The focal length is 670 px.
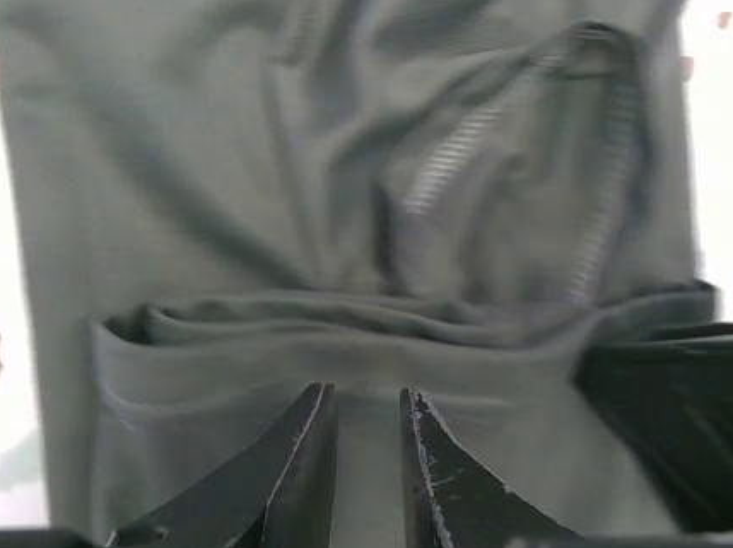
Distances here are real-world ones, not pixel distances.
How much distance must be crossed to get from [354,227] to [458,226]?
0.032m

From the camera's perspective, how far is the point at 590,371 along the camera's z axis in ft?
0.643

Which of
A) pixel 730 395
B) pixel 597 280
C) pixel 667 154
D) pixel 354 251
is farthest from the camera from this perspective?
pixel 667 154

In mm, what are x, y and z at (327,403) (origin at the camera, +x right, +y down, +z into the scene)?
(-8, 26, 131)

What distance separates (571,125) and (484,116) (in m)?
0.035

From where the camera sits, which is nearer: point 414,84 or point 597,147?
point 414,84

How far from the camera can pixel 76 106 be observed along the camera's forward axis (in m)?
0.167

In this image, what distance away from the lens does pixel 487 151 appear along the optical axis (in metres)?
0.199

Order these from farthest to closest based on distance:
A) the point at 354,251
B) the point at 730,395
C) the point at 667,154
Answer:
the point at 667,154 → the point at 354,251 → the point at 730,395

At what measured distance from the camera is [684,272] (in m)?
0.228

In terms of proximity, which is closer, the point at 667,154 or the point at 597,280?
the point at 597,280

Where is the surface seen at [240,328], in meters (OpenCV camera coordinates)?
(-0.031, 0.014, 0.168)

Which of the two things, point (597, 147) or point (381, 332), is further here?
point (597, 147)

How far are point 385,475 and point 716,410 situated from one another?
90 millimetres

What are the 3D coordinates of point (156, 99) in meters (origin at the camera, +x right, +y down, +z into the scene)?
(-0.051, -0.043, 0.166)

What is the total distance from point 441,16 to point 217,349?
0.374ft

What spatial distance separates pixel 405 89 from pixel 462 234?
4.4 cm

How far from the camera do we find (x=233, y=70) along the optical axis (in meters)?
0.172

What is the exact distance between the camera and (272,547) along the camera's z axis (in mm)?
69

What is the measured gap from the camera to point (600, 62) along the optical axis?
0.212 metres

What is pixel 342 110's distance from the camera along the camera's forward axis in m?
0.178

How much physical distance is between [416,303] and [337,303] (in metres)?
0.022

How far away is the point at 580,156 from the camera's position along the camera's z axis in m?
0.214
